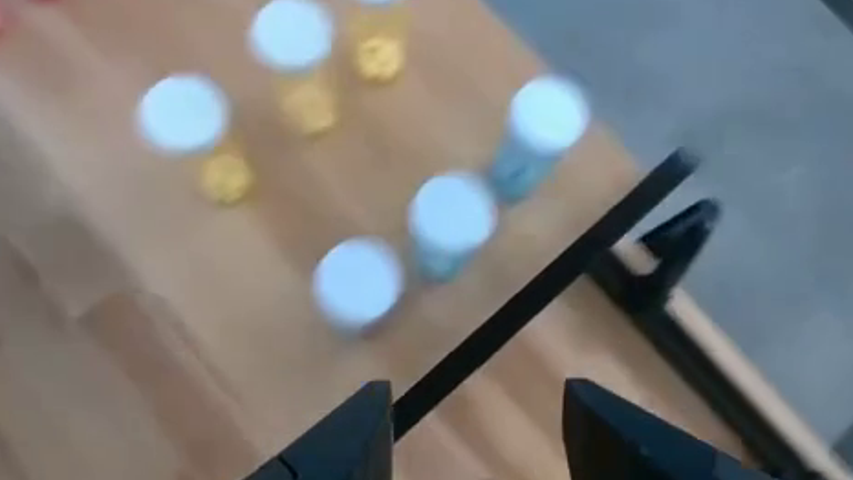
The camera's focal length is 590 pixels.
Q1. For an arm entering from the right edge of the camera's view, which of the white-capped blue bottle at (548, 107) or the white cap at (291, 33) is first in line?
Options: the white cap | the white-capped blue bottle
A1. the white-capped blue bottle

Q2. Pushing the white cap at (291, 33) over toward the white-capped blue bottle at (548, 107): right or left, camera view?
Options: right | left
A2. right

